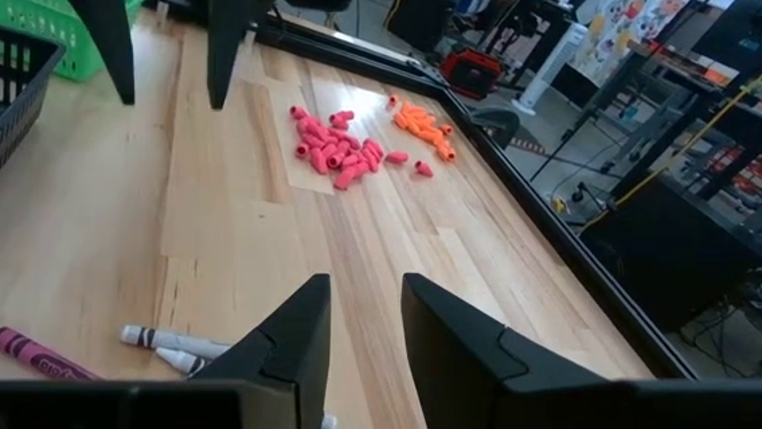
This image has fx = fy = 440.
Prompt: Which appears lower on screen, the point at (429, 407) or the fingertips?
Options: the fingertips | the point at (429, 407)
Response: the point at (429, 407)

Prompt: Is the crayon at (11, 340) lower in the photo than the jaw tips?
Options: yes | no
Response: yes

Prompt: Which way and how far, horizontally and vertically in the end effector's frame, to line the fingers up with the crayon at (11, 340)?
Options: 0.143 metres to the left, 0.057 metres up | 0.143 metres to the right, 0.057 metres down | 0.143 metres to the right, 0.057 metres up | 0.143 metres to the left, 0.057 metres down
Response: 0.143 metres to the left, 0.057 metres down

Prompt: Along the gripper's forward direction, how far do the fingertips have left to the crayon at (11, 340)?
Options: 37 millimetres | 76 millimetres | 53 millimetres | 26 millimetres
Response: 53 millimetres

